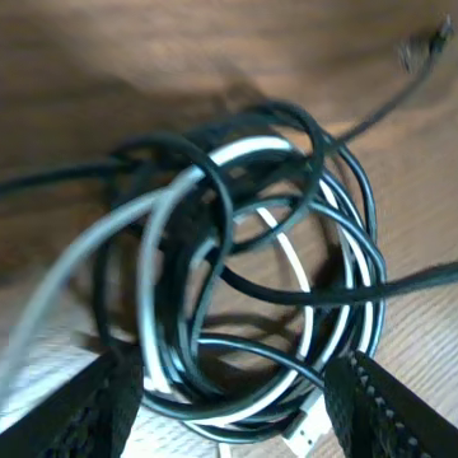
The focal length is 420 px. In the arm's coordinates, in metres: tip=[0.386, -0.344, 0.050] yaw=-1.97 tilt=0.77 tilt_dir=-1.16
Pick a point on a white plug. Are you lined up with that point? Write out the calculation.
White plug: pixel (311, 426)
Spot straight below the gripper: (162, 344)
Gap right in the image ≈ 0.066 m
Gap up in the image ≈ -0.040 m
Image right, in the arm's axes = (cos(yaw), sin(yaw)) = (cos(-1.97), sin(-1.97)) = (-0.389, -0.921)
Image up, in the arm's axes = (-sin(yaw), cos(yaw)) = (0.921, -0.389)
Move = gap right × image right + gap up × image up = 0.066 × (-0.389, -0.921) + (-0.040) × (0.921, -0.389) = (-0.063, -0.045) m
Target = tip + move = (0.386, -0.344) + (-0.063, -0.045) = (0.323, -0.389) m
Distance to move = √((-0.063)² + (-0.045)²) = 0.077 m
Lined up (within 0.02 m)? 0.077 ≥ 0.02, so no
